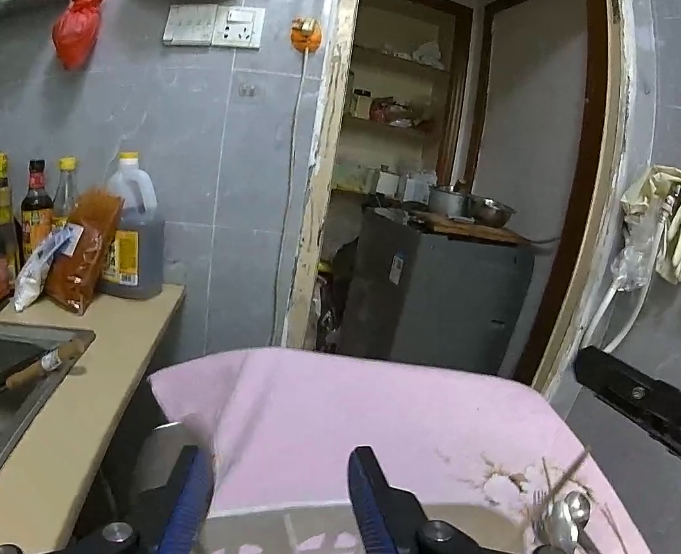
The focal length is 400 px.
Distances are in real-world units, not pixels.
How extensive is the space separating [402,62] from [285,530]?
220.9cm

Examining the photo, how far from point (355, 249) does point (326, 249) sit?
403 mm

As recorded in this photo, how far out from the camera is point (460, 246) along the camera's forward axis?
3.969 ft

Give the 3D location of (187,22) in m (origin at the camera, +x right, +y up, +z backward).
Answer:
(-0.242, 0.477, -0.569)

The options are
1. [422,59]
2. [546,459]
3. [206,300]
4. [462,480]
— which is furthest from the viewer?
[422,59]

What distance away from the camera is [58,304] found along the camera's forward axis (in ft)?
1.793

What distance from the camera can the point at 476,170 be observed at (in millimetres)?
1856

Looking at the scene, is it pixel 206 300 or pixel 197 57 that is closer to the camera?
pixel 197 57

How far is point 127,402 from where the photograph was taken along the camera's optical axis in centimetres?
37.7

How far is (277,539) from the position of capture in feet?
0.527

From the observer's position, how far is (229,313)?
0.760 metres

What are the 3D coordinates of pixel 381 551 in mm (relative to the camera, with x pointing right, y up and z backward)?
(11, -60, -73)

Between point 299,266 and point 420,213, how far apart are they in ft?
2.456

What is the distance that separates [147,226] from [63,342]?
23.8 cm

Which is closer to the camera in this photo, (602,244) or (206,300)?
(206,300)

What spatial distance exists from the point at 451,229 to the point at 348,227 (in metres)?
0.941

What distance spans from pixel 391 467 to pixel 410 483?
0.027 meters

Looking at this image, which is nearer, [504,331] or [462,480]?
[462,480]

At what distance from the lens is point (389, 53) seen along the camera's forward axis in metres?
1.840

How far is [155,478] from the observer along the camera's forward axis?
105mm

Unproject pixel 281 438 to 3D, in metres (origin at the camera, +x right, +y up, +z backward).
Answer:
(-0.055, -0.156, -0.358)

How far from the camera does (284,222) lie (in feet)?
2.400

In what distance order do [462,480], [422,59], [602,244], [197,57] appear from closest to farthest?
[462,480] < [197,57] < [602,244] < [422,59]
